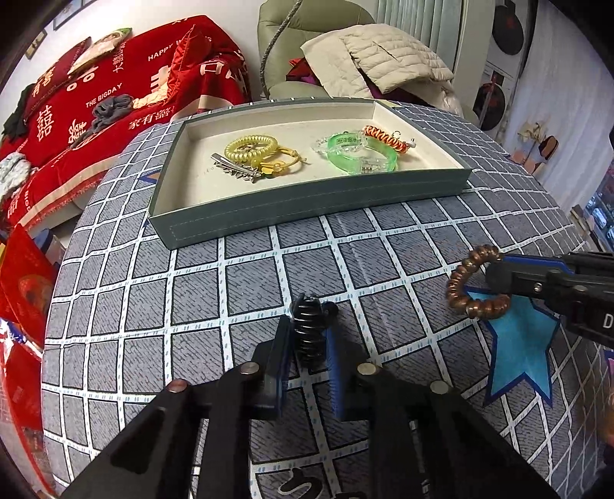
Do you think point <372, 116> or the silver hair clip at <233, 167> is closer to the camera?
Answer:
The silver hair clip at <233, 167>.
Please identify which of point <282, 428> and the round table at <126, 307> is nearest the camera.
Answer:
Point <282, 428>.
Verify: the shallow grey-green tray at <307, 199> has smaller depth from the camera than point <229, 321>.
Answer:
No.
